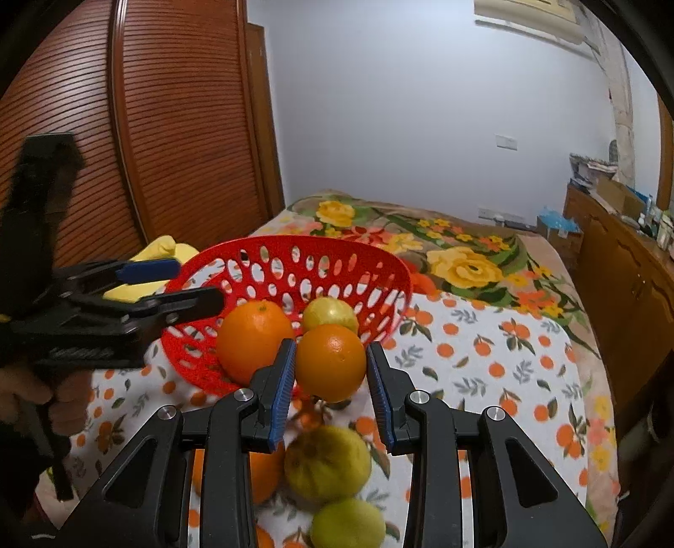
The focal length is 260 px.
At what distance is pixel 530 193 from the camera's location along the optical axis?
1504mm

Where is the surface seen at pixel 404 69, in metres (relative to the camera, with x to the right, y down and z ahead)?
(0.551, -1.551, 1.391)

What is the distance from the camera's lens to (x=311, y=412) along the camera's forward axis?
0.730 feet

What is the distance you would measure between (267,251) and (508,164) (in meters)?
2.015

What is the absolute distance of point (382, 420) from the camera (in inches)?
2.95

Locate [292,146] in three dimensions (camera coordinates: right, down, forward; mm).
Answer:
(-340, -1210, 2130)

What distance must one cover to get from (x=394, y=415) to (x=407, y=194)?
7.070ft

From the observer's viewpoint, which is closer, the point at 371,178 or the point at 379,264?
the point at 379,264

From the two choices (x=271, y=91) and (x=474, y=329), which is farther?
(x=271, y=91)

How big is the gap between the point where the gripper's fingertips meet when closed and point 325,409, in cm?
12.9

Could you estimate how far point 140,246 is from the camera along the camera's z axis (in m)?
0.776

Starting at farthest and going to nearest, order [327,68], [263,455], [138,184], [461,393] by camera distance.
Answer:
[327,68] → [138,184] → [461,393] → [263,455]

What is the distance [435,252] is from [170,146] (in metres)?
1.130

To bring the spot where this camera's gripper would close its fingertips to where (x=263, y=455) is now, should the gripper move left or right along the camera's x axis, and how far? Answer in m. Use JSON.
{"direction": "left", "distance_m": 0.045}

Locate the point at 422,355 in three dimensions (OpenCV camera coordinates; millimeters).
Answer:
(102, 84, 265)

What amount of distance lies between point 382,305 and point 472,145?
1.929 m

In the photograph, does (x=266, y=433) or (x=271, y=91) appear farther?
(x=271, y=91)

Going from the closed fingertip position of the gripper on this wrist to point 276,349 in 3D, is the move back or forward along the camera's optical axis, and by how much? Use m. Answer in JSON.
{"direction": "forward", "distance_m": 0.086}

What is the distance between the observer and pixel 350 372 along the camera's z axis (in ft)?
0.352

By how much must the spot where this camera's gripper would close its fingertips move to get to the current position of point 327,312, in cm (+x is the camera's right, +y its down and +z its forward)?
(-0.3, -0.4, 12.5)

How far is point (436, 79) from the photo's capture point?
135.0cm

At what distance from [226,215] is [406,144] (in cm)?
145.4

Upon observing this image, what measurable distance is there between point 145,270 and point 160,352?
7.09 inches

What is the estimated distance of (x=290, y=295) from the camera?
34.1cm

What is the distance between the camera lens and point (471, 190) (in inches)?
68.48

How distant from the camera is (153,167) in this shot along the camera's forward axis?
0.715 metres

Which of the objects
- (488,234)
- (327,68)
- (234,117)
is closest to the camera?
(234,117)
